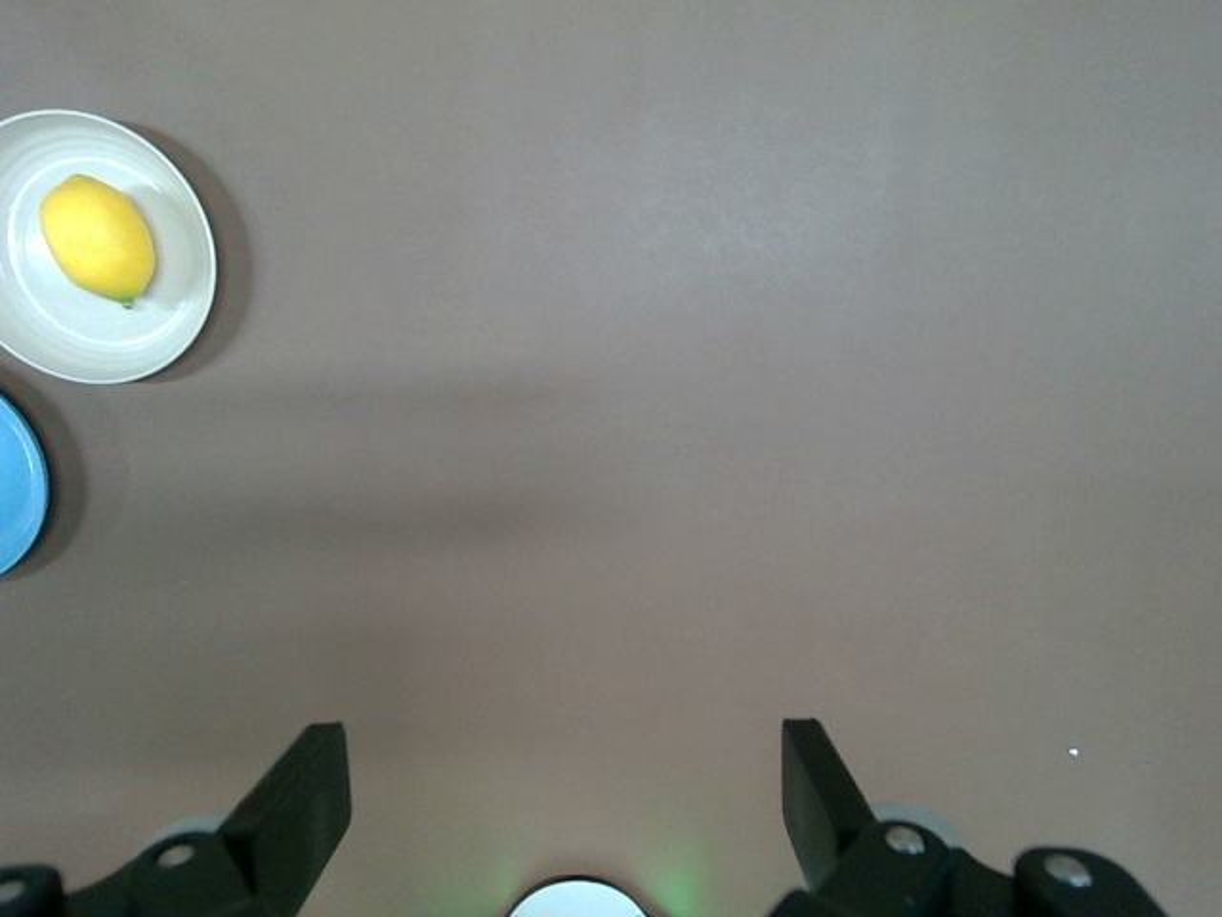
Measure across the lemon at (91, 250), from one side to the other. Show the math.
Actual span ≈ 7.4 cm
Edge pixels: (75, 283), (121, 191)
Span in the image = √((121 − 75)² + (283 − 191)²) = 103 px
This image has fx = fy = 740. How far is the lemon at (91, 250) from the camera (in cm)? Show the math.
Depth = focal length × actual span / span in the image = 740 × 7.4 / 103 = 53.2 cm
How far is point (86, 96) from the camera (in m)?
0.55
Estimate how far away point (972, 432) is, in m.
0.62
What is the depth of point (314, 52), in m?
0.55
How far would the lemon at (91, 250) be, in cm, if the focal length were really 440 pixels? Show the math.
Depth = focal length × actual span / span in the image = 440 × 7.4 / 103 = 31.6 cm
